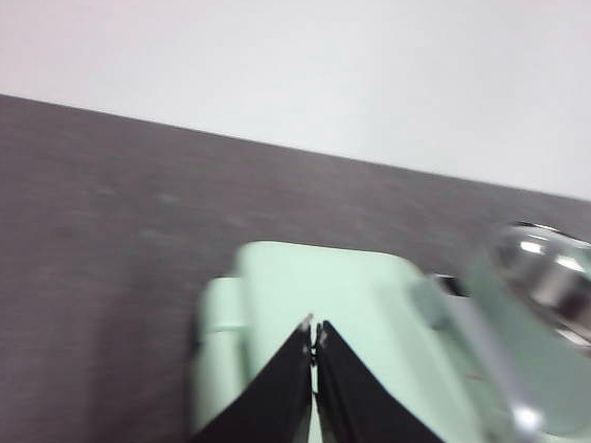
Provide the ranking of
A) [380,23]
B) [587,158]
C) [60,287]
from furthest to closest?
[587,158] > [380,23] > [60,287]

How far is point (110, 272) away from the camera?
430 mm

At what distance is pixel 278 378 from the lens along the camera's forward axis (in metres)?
0.091

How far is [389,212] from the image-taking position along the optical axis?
687 mm

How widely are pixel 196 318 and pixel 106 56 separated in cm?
40.1

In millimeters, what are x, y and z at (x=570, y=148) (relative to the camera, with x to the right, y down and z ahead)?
(539, -144, 917)

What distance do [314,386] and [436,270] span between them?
0.514 m

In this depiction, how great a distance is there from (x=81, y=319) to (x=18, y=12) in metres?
0.414

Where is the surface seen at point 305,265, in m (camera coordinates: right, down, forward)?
(0.008, 0.035, 0.375)

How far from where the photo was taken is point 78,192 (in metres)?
0.509

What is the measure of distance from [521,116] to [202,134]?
56.4 cm

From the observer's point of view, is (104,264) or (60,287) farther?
(104,264)

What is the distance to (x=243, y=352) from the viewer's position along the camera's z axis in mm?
313

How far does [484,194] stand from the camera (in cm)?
85.2

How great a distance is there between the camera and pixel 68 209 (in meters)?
0.483

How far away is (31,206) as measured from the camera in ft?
1.540

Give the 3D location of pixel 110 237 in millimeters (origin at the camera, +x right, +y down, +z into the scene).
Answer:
(-178, 15, 467)

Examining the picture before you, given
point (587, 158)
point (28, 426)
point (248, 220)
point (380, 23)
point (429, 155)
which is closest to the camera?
point (28, 426)

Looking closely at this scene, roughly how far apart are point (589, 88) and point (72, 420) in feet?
3.058

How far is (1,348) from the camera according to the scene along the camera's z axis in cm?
34.1

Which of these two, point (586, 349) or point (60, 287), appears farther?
point (60, 287)

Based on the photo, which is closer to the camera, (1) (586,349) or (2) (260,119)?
(1) (586,349)

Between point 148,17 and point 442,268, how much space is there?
0.493 metres
